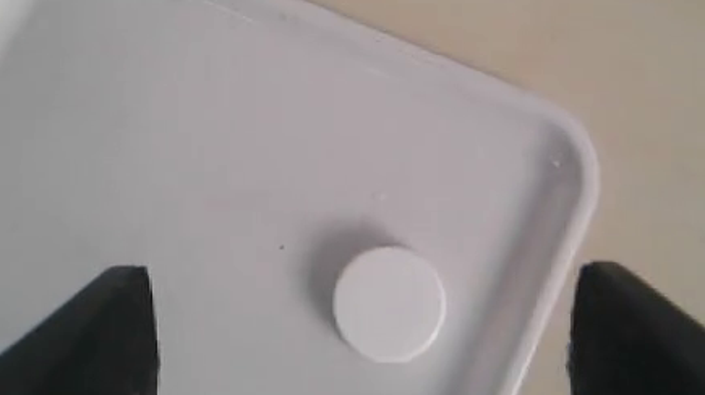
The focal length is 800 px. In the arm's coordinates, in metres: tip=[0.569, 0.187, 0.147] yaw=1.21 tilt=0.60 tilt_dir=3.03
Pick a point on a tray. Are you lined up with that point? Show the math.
Tray: at (135, 104)
Going straight down, the gripper lands at: (432, 298)
Gap right in the picture: about -0.120 m
Gap up in the picture: about 0.073 m
Picture right, in the arm's axes = (cos(yaw), sin(yaw)) = (cos(1.21), sin(1.21)) = (0.353, 0.936)
Picture up, in the arm's axes = (-sin(yaw), cos(yaw)) = (-0.936, 0.353)
Move = gap right * picture right + gap up * picture up = -0.120 * (0.353, 0.936) + 0.073 * (-0.936, 0.353) = (-0.111, -0.087) m
Target = tip + move = (0.569, 0.187) + (-0.111, -0.087) = (0.458, 0.100) m
Distance to move = sqrt((-0.111)^2 + (-0.087)^2) = 0.141 m
Lined up (within 0.02 m)? 0.141 >= 0.02, so no
